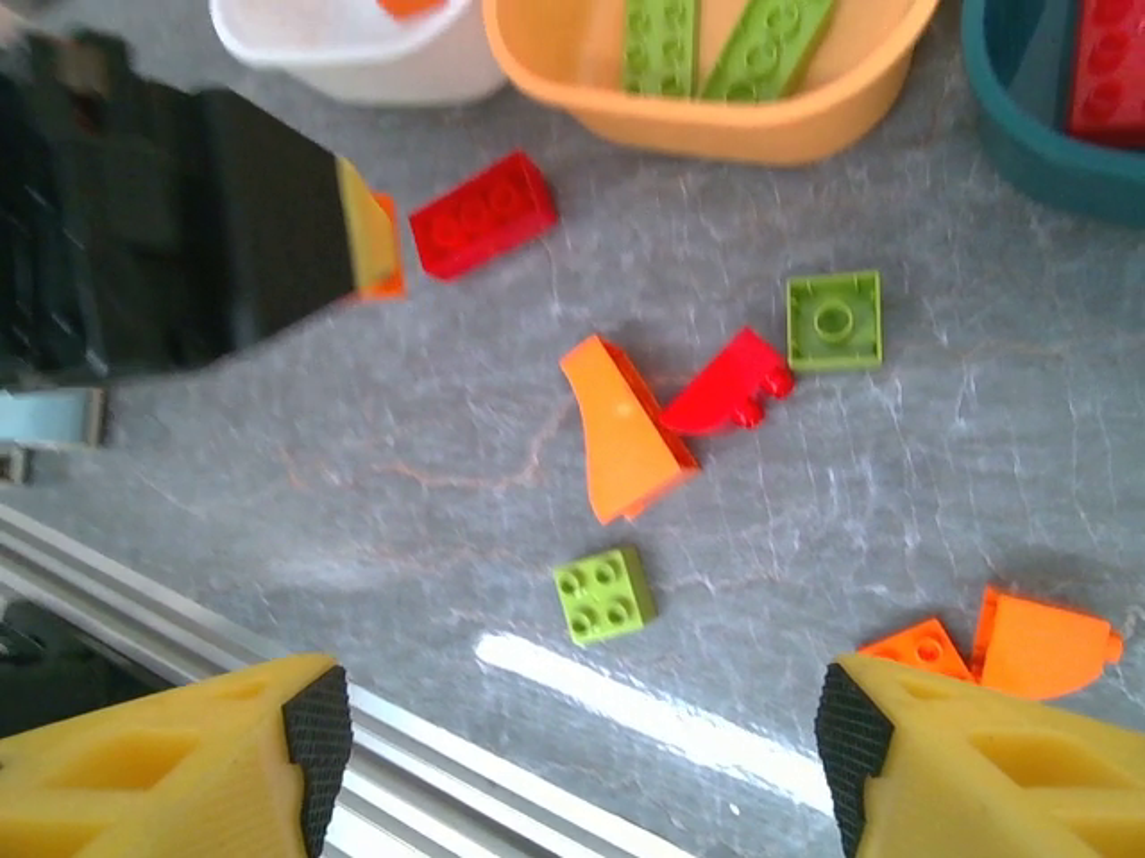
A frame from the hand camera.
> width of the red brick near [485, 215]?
3.7 cm
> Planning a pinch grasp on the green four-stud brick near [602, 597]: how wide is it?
3.6 cm
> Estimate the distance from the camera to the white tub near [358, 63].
29.5 cm
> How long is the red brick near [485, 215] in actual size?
6.7 cm
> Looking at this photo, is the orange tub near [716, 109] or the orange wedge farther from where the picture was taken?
the orange wedge
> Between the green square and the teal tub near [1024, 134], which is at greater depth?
the green square
